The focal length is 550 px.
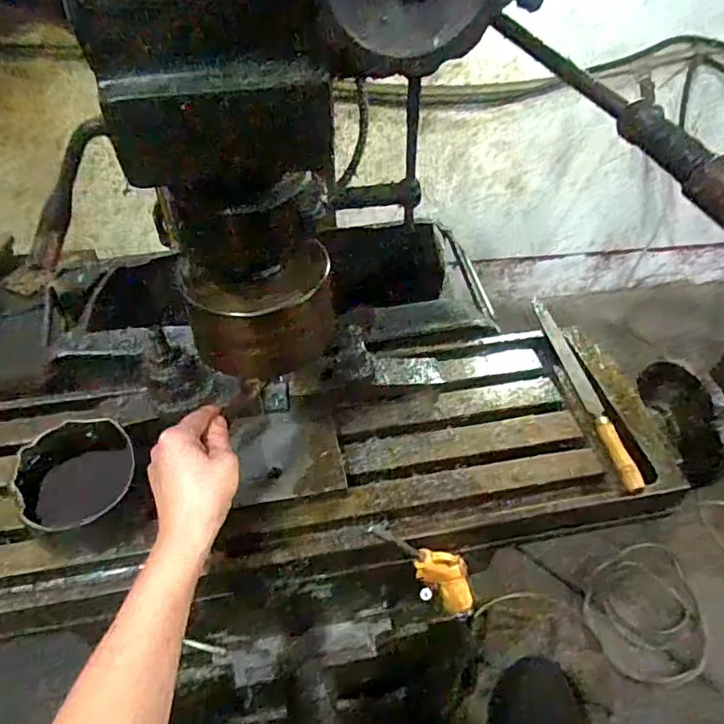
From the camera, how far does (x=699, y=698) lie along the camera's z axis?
122.7 centimetres

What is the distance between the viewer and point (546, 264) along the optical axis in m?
2.058

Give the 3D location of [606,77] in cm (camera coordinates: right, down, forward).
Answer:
(72.9, -84.8, 165.3)

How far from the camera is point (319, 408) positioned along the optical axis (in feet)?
1.896

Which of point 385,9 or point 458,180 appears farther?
point 458,180

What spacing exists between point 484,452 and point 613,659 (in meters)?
1.071

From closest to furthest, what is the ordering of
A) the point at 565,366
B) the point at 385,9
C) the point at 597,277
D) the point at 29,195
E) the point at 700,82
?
the point at 385,9, the point at 565,366, the point at 29,195, the point at 700,82, the point at 597,277

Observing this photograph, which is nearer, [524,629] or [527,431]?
[527,431]

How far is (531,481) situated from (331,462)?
198 mm

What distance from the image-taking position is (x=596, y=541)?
1384 mm

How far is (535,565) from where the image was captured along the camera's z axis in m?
1.427

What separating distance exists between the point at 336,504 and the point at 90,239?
1495 millimetres

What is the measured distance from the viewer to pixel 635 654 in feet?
4.254

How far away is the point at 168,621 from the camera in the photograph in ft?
1.153

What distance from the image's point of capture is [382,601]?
24.50 inches

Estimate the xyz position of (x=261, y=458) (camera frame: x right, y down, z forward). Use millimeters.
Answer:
(-96, 92, 529)

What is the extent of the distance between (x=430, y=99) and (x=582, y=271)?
0.895m

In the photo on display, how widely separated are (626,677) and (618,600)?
164 mm

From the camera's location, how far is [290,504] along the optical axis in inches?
20.34

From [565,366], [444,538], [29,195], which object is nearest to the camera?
[444,538]

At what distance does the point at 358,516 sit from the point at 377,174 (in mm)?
1346

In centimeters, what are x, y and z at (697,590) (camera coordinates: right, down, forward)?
(76.9, 52.4, 126.9)

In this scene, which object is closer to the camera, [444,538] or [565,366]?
[444,538]
